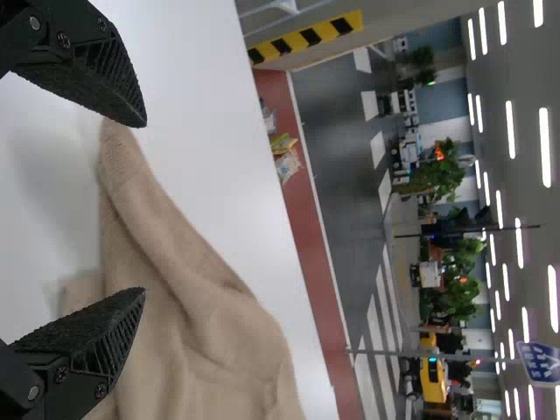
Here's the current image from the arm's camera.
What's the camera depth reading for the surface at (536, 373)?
2.74 m

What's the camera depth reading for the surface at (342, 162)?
4.42 m

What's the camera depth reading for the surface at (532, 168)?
6.19 m

